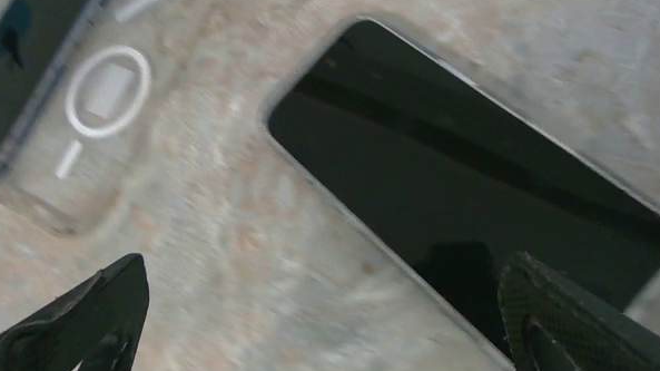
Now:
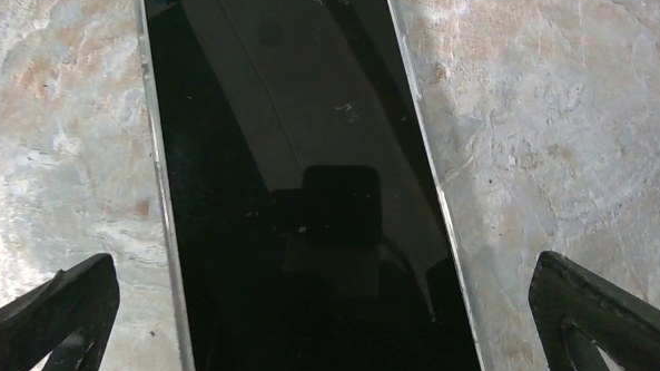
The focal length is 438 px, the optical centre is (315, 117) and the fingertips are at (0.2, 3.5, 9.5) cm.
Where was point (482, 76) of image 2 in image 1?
[500, 49]
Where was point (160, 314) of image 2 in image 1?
[431, 324]
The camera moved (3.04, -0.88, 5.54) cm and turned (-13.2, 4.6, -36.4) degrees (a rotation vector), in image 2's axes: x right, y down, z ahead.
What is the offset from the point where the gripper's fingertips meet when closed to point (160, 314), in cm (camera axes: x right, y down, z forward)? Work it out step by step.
Same point in image 1: (431, 324)
Lens distortion: small
Corrected for the turn = (431, 324) rotated by (13.2, -4.6, 36.4) degrees = (286, 230)
Disparity in x = 286 - 160 = 126 px
Pixels from centre = 286 - 315 = -29 px
Depth = (focal length * move right - pixels from centre * move ahead) / disparity = (438 * 3.04 - (-29) * 5.54) / 126 = (1331.52 - (-160.66)) / 126 = 1492.18 / 126 = 11.8 cm
Right of the camera = (x - centre x) * depth / focal length = (160 - 315) * 11.8 / 438 = -4.2 cm
Down from the camera = (y - centre y) * depth / focal length = (314 - 117) * 11.8 / 438 = 5.3 cm
From the fingertips = (right, down, depth) - fingertips = (-4.2, 5.3, 11.8) - (0.2, 3.5, 9.5) = (-4.4, 1.8, 2.3) cm
Between the fingers? no
